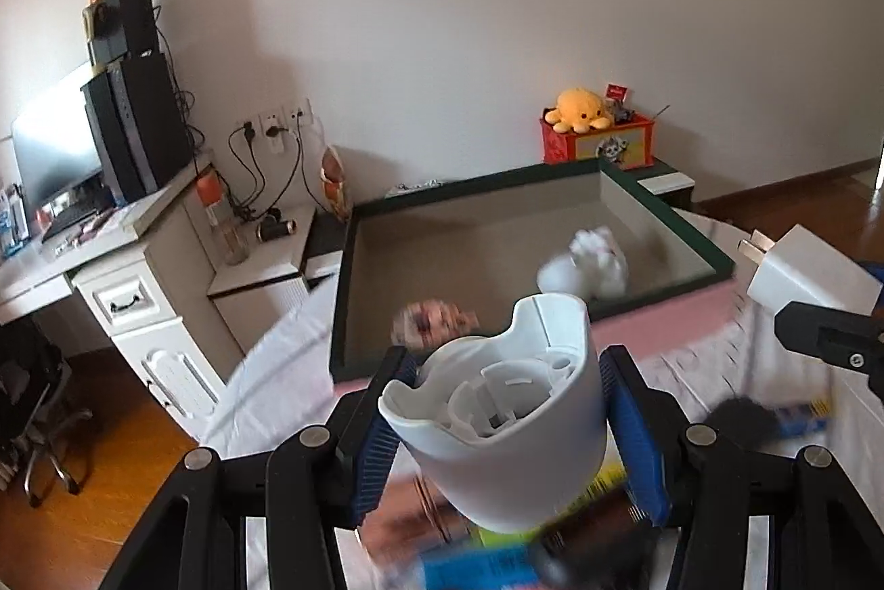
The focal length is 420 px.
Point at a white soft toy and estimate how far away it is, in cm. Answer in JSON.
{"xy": [589, 269], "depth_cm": 30.4}
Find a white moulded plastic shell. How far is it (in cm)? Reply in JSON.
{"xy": [503, 471], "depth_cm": 8.4}
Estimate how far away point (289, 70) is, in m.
1.06
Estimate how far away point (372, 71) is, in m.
1.14
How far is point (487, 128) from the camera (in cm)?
133.4
